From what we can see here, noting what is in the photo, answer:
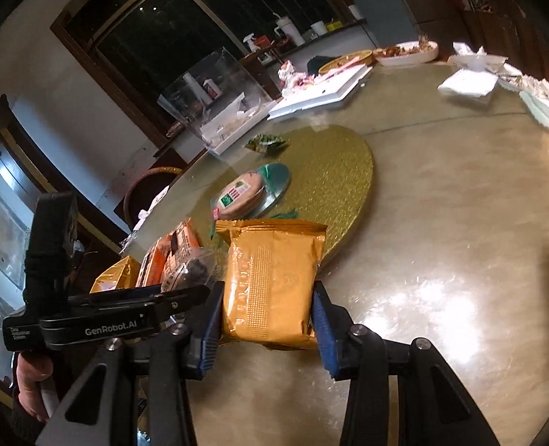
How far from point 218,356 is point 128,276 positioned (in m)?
0.21

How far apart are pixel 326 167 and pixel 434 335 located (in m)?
0.21

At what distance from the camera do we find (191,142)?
1.48 meters

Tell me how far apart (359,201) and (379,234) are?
35 millimetres

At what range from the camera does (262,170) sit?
30.6cm

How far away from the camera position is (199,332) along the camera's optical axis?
72 mm

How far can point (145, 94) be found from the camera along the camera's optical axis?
4.196 feet

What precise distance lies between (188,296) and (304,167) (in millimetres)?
209

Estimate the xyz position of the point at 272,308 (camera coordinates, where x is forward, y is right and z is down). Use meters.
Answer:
(0.097, -0.001, 0.039)

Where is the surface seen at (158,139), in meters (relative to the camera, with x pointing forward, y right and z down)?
(1.396, -0.838, -0.615)

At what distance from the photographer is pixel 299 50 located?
1.22 m

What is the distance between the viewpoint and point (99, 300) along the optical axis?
14.4 centimetres

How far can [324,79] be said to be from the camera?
46.5cm

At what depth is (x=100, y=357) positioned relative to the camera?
0.157ft

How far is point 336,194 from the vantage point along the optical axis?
0.22m

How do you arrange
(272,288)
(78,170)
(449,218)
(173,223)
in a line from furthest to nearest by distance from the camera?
1. (78,170)
2. (173,223)
3. (449,218)
4. (272,288)

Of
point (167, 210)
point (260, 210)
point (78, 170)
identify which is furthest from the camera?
point (78, 170)

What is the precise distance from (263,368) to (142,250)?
0.51m

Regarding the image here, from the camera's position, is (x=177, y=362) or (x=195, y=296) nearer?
(x=177, y=362)

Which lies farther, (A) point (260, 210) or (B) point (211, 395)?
(A) point (260, 210)

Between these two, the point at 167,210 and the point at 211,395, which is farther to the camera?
the point at 167,210

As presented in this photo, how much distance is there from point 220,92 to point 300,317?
58.1cm

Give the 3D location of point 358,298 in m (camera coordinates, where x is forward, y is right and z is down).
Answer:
(0.157, 0.065, 0.057)
